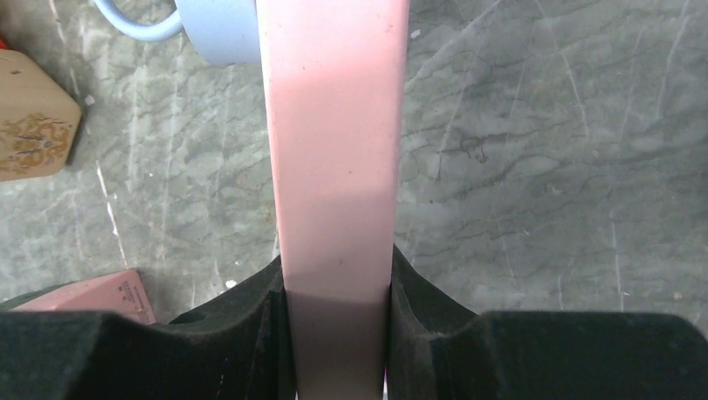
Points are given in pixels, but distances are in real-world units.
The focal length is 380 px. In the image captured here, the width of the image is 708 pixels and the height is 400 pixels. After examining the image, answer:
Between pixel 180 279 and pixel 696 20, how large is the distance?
0.280 m

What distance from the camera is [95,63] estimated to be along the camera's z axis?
224mm

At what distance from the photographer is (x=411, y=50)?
0.535 feet

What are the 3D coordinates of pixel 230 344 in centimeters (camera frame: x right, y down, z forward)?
(-2.0, 2.4, 6.2)

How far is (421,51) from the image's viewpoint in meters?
0.162

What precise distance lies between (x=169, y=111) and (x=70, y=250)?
0.471ft

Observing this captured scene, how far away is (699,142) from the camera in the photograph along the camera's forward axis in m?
0.136

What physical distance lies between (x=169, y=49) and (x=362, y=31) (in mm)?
175

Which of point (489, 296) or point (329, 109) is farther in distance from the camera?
point (489, 296)

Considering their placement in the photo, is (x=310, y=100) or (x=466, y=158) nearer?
(x=310, y=100)

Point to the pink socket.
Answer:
(331,123)

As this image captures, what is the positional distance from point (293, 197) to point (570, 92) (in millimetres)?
124

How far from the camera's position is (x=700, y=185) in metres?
0.139

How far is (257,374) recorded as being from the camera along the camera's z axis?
78 millimetres

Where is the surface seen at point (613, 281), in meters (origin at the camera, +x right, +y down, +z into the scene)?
(0.110, 0.034, 0.157)

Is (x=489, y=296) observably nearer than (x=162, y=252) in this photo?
Yes

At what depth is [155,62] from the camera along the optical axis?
21.0 cm

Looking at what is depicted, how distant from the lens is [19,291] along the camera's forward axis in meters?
0.306
